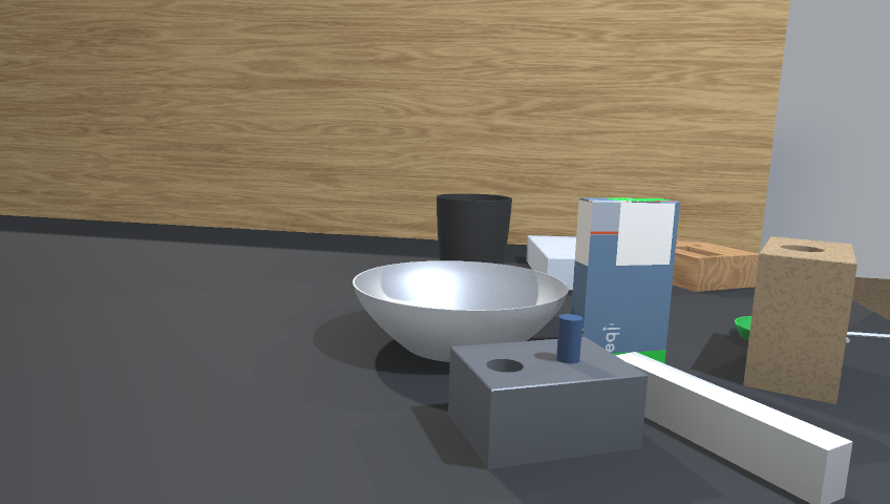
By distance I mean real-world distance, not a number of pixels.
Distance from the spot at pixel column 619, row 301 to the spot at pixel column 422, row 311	11.3 centimetres
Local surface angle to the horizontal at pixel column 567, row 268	90 degrees
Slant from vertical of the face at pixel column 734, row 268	0 degrees
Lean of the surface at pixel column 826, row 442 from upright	89 degrees
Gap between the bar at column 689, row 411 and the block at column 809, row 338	6.5 centimetres
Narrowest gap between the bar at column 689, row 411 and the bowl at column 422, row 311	4.8 centimetres
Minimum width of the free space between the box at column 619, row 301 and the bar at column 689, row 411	3.0 centimetres
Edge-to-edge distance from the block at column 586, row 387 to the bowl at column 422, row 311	3.2 centimetres
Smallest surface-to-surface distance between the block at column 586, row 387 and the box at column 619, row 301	3.7 centimetres
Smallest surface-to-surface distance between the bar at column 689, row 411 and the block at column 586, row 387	1.6 centimetres
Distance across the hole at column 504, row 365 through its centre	1.6 centimetres
